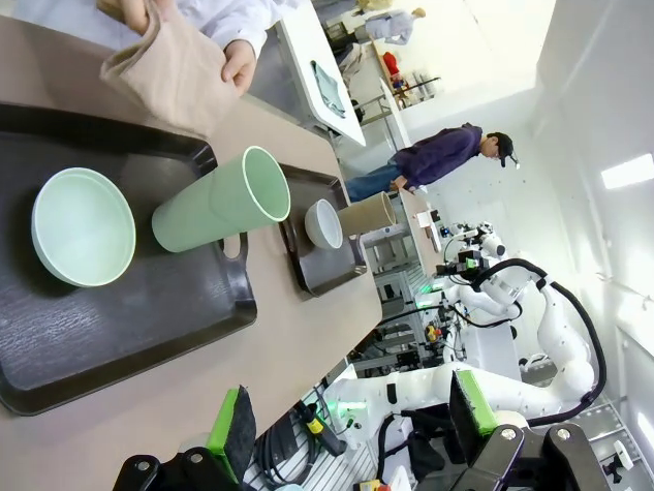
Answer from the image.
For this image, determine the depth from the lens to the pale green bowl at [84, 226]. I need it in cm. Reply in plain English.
The pale green bowl at [84, 226] lies at roughly 34.0 cm from the camera.
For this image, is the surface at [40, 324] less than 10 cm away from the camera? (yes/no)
No.
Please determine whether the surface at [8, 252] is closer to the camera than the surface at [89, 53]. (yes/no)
Yes.
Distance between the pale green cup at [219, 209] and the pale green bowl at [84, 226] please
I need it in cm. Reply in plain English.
From the pale green cup at [219, 209] to the pale green bowl at [84, 226] it is 15.4 cm.
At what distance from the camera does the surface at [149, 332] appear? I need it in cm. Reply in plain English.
From the viewpoint of this photo, the surface at [149, 332] is 42.0 cm away.
